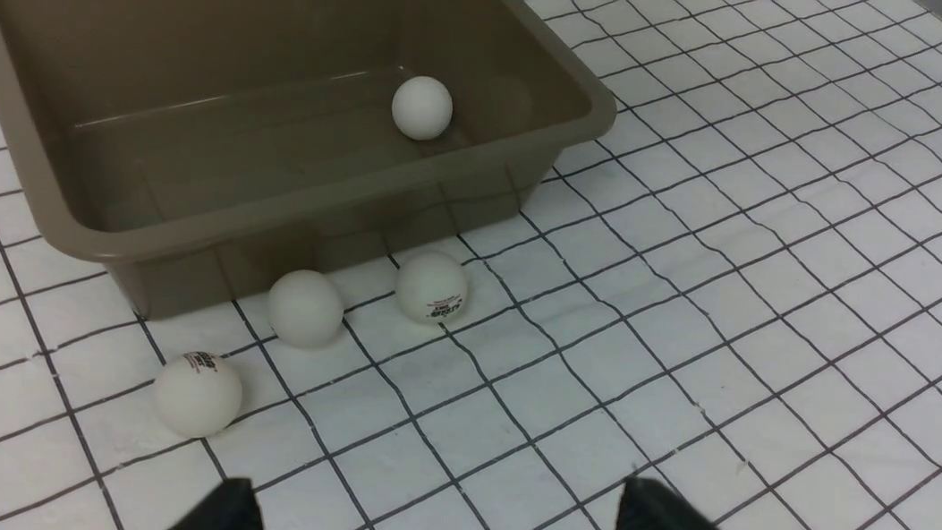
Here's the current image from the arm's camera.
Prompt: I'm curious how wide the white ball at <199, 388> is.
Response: Approx. 3.9 cm.

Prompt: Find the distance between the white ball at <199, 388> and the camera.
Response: Approx. 36.2 cm.

